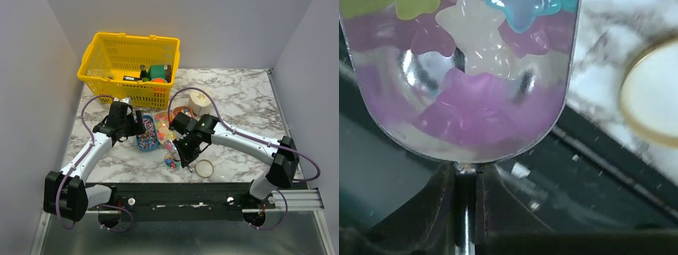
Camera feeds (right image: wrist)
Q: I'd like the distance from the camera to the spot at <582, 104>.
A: 0.275 meters.
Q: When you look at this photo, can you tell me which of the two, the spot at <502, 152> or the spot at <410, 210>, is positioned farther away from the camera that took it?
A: It's the spot at <502, 152>.
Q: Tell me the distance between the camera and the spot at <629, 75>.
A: Close to 0.242 meters.
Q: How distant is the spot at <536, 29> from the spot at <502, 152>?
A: Approximately 0.042 meters.
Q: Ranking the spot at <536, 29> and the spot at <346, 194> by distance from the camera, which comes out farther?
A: I think the spot at <346, 194>.
